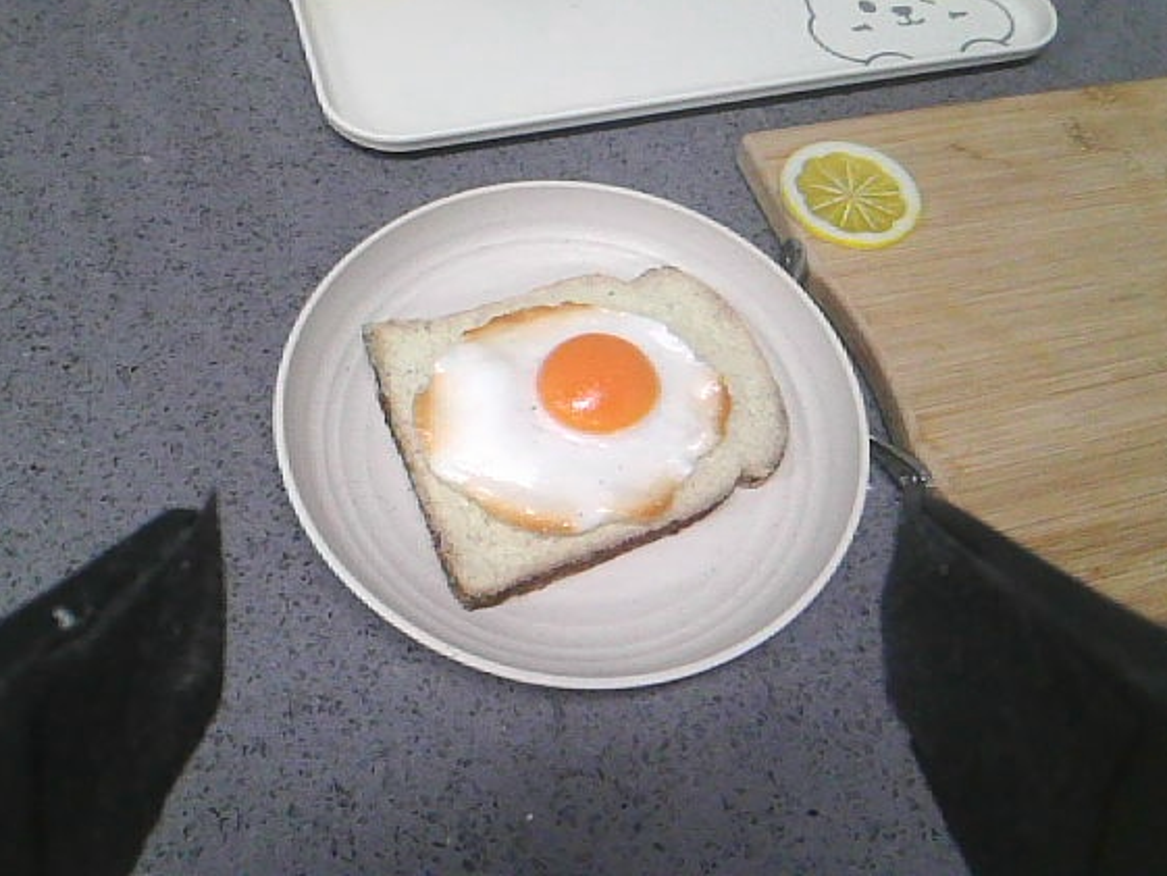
Q: Quick one: the bread or the cutting board at (1032, 336), which is farther out from the camera?
A: cutting board
Q: Width of the plate at (677, 606) please. Use mm. Just the number.
A: 194
Q: I'm curious how wide the bread is. Use mm. Just the number.
A: 133
Q: Estimate the camera's range to the plate at (677, 606). Use mm. Just the number.
A: 323
